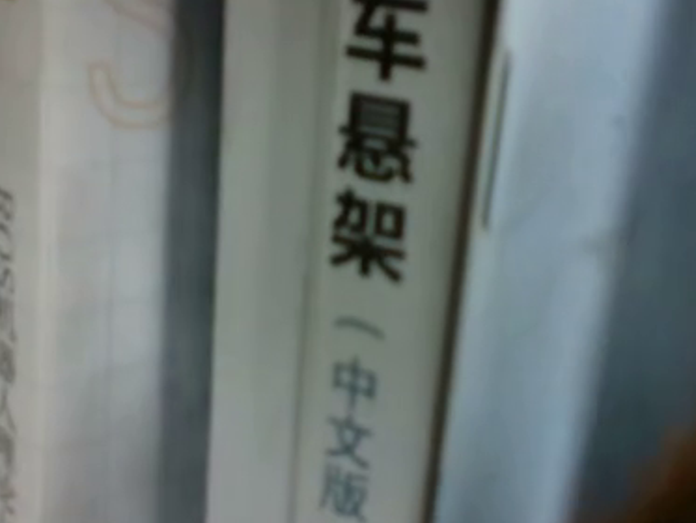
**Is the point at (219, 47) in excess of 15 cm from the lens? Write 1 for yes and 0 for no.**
0

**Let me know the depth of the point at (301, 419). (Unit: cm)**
9.7 cm

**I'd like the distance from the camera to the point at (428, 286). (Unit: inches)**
3.3 in

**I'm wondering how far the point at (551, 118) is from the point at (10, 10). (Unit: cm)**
6.0 cm

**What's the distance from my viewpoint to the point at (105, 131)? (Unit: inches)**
4.5 in

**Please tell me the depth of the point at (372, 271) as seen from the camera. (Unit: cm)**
8.7 cm

